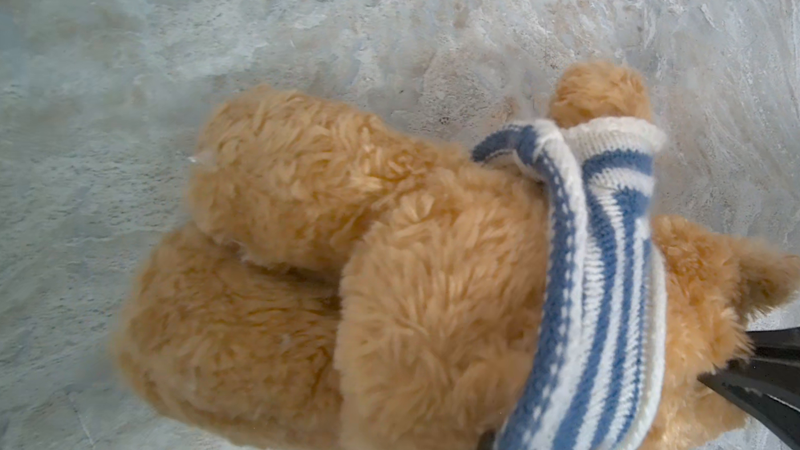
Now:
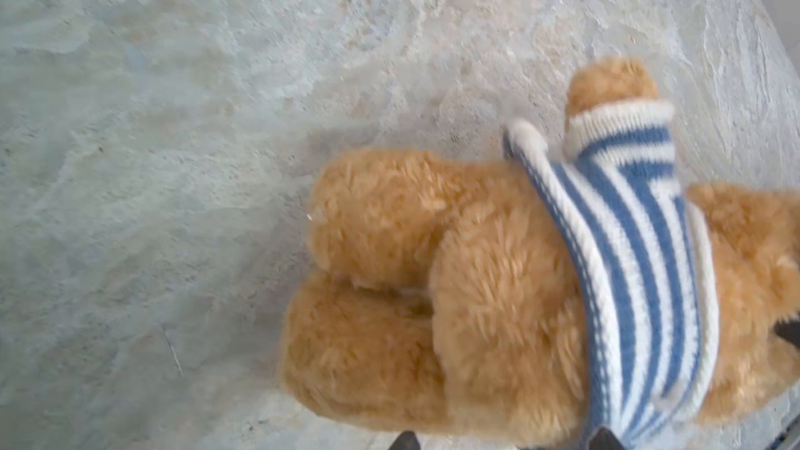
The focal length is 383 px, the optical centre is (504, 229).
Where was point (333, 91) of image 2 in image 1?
[280, 62]
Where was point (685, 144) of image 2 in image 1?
[746, 110]
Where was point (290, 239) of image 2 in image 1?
hidden
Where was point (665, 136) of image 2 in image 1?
moved
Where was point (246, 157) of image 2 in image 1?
[164, 161]
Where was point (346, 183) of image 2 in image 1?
moved
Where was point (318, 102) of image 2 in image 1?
[260, 79]
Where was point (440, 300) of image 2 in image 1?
moved
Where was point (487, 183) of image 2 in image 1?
moved
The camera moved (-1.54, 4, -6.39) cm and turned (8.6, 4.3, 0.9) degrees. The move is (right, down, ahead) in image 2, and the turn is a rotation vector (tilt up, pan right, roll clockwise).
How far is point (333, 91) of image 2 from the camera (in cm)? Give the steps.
In image 1: (280, 62)
Lens distortion: small, but non-square pixels can throw off triangulation
Estimated depth ≈ 26.7 cm
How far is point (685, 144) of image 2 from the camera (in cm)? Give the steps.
In image 1: (746, 110)
Lens distortion: small
With the camera's turn undone = (746, 110) rotated by (-8.6, -4.3, -0.9) degrees = (699, 171)
Parallax in y = 171 - 144 = 27 px
Pixels from centre = 171 - 229 = -58 px
Depth = (focal length × move down - pixels from centre × move ahead) / parallax = (383 × 4 - (-58) × (-6.39)) / 27 = (1532 - 370.62) / 27 = 1161.38 / 27 = 43.0 cm
